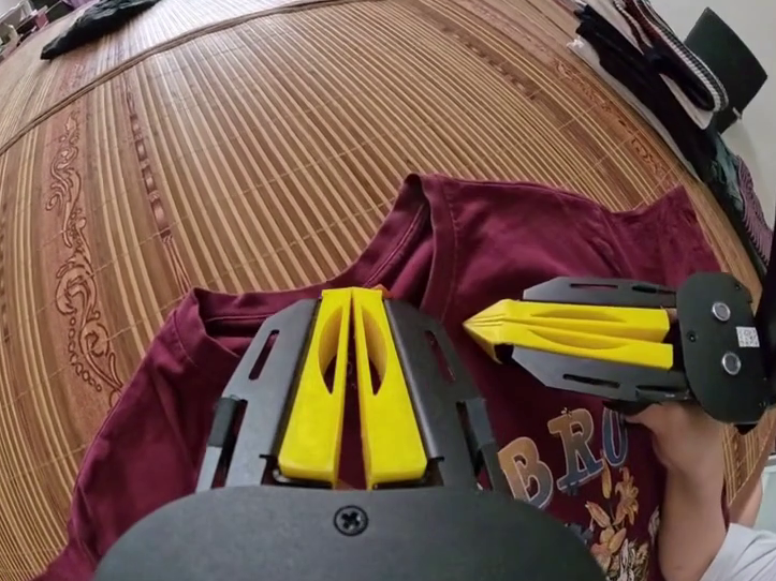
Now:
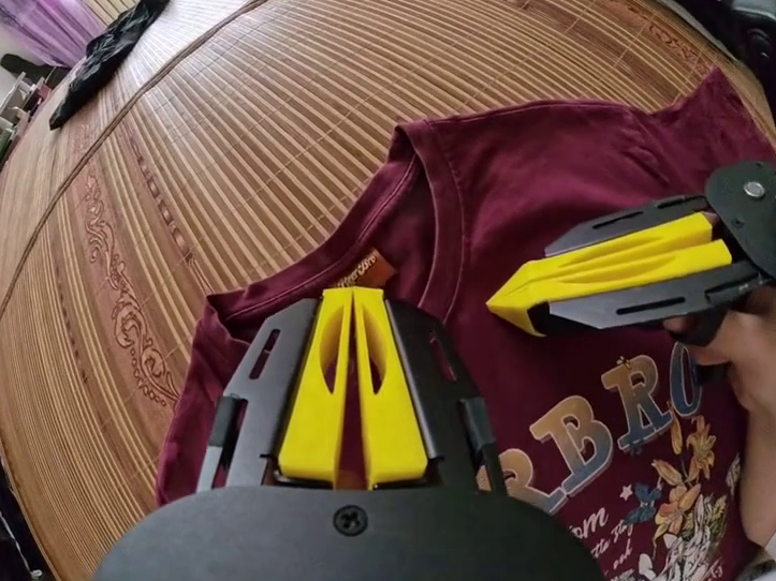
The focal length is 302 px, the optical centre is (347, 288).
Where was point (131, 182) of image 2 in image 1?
[116, 137]
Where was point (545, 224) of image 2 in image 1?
[517, 285]
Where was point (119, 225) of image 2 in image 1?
[90, 178]
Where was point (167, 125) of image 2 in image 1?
[174, 93]
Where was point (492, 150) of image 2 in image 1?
[484, 213]
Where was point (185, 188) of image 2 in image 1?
[179, 161]
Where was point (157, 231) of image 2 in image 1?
[133, 196]
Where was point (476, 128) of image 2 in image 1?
[474, 190]
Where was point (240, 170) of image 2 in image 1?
[244, 162]
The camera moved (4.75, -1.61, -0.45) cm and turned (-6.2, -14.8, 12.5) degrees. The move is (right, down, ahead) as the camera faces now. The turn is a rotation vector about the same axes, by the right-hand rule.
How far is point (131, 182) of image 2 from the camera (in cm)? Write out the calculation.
Same point in image 1: (116, 137)
Lens distortion: too large to triangulate
Depth by eye ≈ 31.5 cm
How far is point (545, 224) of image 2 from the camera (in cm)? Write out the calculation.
Same point in image 1: (517, 285)
Lens distortion: too large to triangulate
Depth by eye ≈ 18.9 cm
